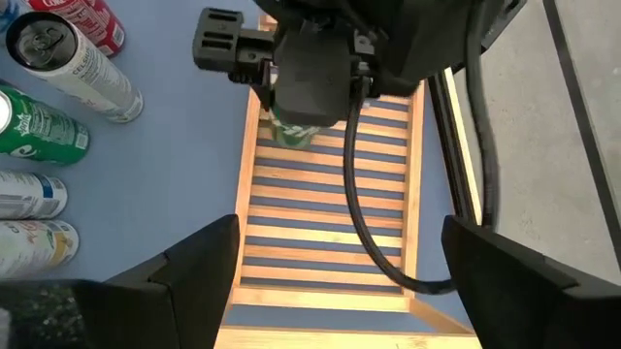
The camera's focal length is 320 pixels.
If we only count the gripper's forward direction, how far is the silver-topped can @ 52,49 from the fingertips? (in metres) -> It's 0.197 metres.
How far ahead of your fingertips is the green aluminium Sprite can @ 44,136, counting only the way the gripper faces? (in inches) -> That'd be 8.6 inches.
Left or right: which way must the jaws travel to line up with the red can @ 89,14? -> It's left for the red can @ 89,14.
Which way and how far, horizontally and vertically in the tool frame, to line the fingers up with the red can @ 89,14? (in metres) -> Aligning the claw with the red can @ 89,14 in the tool frame takes 0.267 metres to the left and 0.104 metres up.
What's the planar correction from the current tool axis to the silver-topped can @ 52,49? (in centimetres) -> Shift 24.0 centimetres to the left and 6.3 centimetres up.
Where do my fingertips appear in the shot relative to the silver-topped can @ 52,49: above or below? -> The fingertips appear below the silver-topped can @ 52,49 in the shot.
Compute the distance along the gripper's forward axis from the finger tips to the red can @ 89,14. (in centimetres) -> Something like 29.9 centimetres.
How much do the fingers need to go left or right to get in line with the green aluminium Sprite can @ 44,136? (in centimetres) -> About 29.1 centimetres to the left.
